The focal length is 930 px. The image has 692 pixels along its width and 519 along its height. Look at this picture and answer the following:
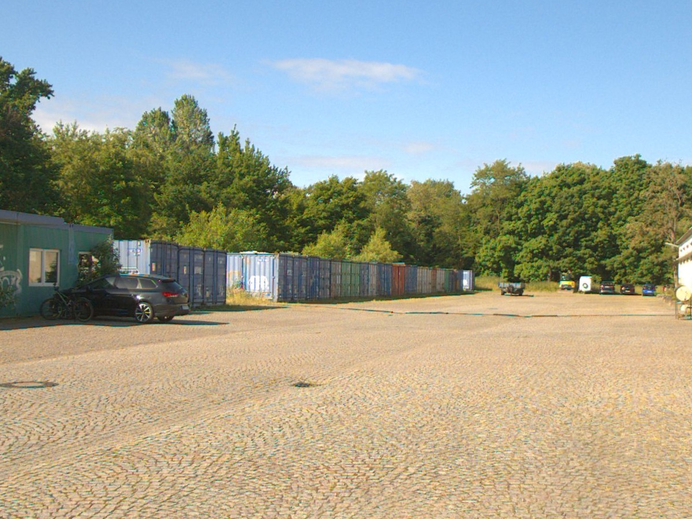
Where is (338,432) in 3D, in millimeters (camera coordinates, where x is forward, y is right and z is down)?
(9501, -80, 1676)

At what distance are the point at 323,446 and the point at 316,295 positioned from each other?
49.2 meters

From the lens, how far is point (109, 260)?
33.7 metres

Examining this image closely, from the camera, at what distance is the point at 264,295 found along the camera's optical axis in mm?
51426

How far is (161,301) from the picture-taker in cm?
2857

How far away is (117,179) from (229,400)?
63946 millimetres

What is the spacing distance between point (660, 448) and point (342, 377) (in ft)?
25.5

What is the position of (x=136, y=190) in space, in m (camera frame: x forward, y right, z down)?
(74.71, -16.74, -5.27)

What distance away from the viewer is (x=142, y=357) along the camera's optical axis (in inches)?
711

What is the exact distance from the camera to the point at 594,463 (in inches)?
305

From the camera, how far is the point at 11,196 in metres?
59.6

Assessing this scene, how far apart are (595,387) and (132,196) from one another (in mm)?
64858

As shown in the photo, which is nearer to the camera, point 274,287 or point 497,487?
point 497,487

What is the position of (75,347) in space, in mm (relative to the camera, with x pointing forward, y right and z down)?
(20893, -6048, 1863)

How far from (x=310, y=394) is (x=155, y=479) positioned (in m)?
6.02

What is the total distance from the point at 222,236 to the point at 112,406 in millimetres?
49373

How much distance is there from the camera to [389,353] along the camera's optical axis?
68.4ft

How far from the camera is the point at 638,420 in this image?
1008cm

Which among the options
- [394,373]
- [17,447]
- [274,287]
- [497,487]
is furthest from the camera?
[274,287]

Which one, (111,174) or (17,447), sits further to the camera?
(111,174)

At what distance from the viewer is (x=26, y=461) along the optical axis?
8.10 metres

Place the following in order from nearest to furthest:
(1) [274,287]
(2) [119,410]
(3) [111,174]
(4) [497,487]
(4) [497,487], (2) [119,410], (1) [274,287], (3) [111,174]

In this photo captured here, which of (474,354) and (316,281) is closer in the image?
(474,354)
